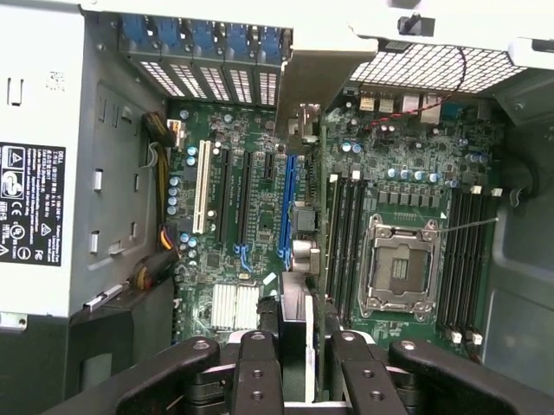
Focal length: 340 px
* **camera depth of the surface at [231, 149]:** 12.8 in
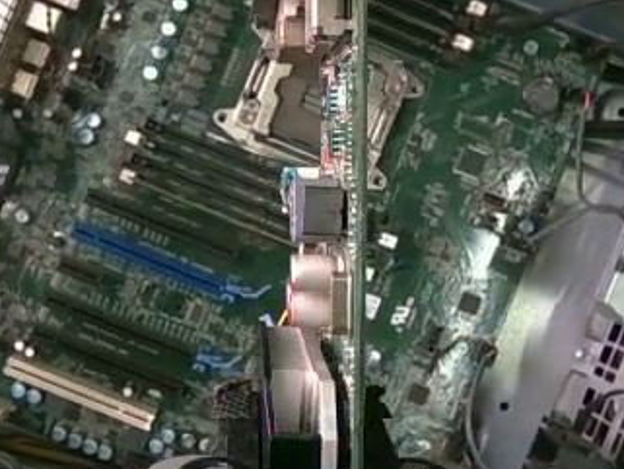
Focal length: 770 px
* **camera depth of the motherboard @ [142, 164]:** 16.3 in
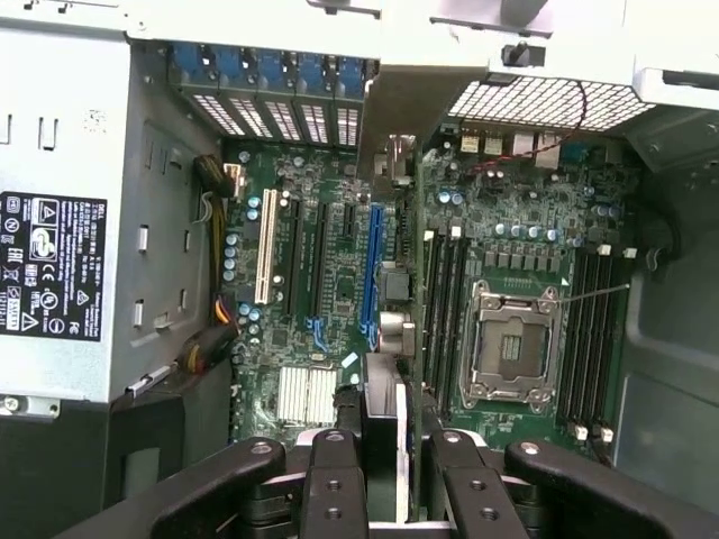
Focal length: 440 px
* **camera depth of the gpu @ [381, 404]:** 4.8 in
